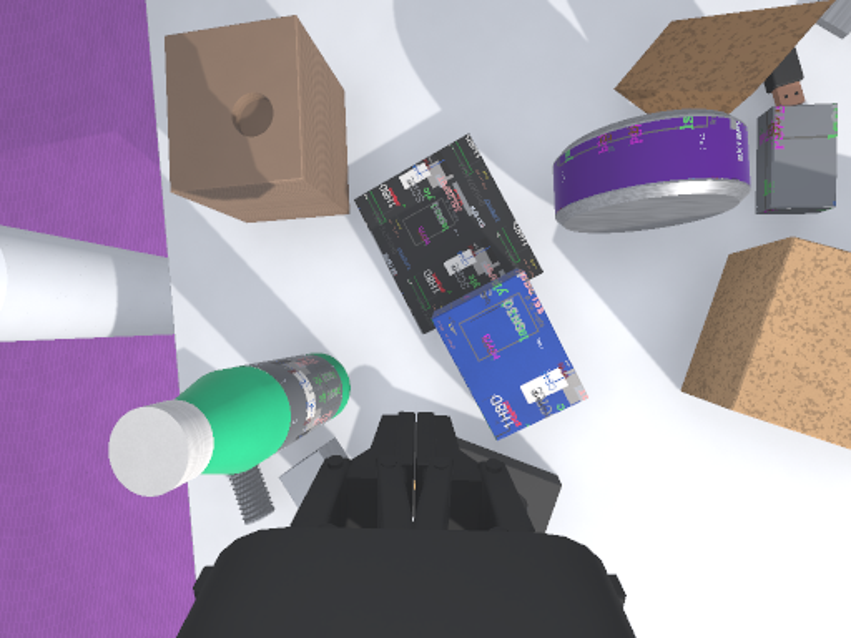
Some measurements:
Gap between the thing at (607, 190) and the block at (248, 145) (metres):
0.123
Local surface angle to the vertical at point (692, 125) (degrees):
82
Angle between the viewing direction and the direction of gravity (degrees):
9
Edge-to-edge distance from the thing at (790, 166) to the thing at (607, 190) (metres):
0.036
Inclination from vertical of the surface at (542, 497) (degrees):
90
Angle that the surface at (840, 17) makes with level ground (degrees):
1
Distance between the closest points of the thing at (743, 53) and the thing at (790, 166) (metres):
0.017
